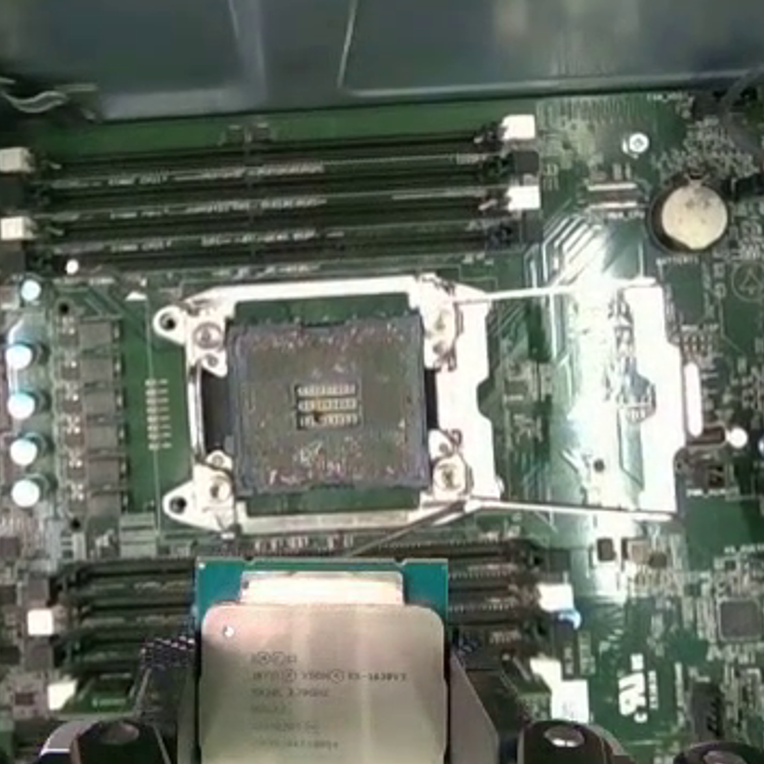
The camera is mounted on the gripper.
To get the coin battery at (x=691, y=213) sliding away from the cpu, which side of it do I hit, right or left, camera view?
Left.
After the socket and the coin battery at (x=691, y=213) trade places, the coin battery at (x=691, y=213) ends up on which side of where it started in the image, left or right?
Left.
If the camera fired its flash, would the socket catch more of that light than the cpu?
No.
To make 'the coin battery at (x=691, y=213) is ___ the camera than the cpu' true, which would you put in the blank, closer to or farther from?
Farther from.
If you slide a sheet of paper up over the printed photo from its bottom edge, which of the coin battery at (x=691, y=213) or the socket gets hidden first?
The socket.
